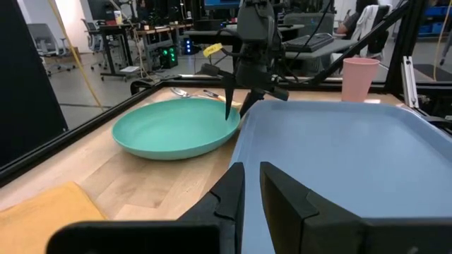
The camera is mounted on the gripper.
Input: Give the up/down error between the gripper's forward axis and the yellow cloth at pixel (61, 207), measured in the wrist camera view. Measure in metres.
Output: Approximately 0.142 m down.
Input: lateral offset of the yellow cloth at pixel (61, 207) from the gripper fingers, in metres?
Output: 0.228 m left to line up with the yellow cloth at pixel (61, 207).
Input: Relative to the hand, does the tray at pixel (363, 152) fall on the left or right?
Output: Right, judging by the image.
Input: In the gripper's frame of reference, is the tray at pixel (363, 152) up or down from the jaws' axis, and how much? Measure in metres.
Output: In the gripper's own frame, the vertical correction needed to align with the tray at pixel (363, 152) is 0.118 m down.
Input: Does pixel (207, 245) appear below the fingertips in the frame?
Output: Yes.
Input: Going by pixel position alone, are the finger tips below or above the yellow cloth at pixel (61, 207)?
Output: In the picture, the finger tips are above the yellow cloth at pixel (61, 207).
